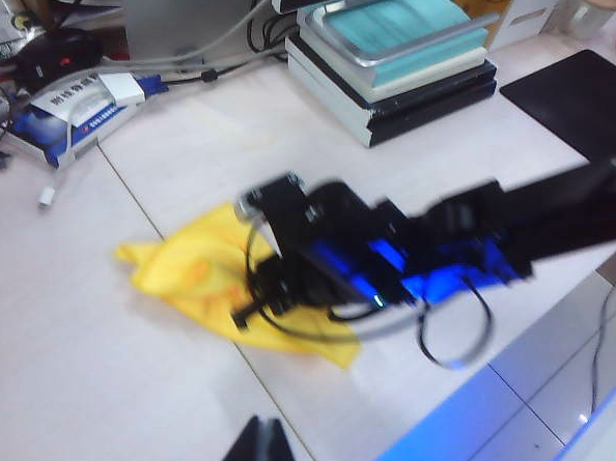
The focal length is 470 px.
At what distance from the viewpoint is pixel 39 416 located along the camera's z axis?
412 millimetres

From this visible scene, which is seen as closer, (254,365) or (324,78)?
(254,365)

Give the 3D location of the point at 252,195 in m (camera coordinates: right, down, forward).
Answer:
(-0.051, -0.032, 0.429)

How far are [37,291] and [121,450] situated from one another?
0.186 m

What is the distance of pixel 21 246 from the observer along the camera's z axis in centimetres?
50.9

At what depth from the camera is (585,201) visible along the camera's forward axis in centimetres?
28.8

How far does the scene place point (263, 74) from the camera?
76.0 cm

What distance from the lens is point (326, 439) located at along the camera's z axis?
437 millimetres

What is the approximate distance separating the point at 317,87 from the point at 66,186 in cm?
38.5

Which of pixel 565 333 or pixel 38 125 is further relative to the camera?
pixel 565 333

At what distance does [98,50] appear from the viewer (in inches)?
25.57

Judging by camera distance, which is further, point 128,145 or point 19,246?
point 128,145

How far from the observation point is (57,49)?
61.0cm

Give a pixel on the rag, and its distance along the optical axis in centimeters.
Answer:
(188, 266), 48.1 centimeters

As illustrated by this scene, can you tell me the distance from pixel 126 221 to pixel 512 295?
467 millimetres

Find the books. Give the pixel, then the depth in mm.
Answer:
(397, 63), 668 mm

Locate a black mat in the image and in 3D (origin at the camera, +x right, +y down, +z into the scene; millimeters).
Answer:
(577, 96), at (485, -241, 855)

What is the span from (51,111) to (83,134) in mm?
56

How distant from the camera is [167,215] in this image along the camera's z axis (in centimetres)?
56.3

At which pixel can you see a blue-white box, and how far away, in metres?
[73,101], 0.619 metres

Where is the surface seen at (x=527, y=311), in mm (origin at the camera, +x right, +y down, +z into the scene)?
(260, 96, 557)
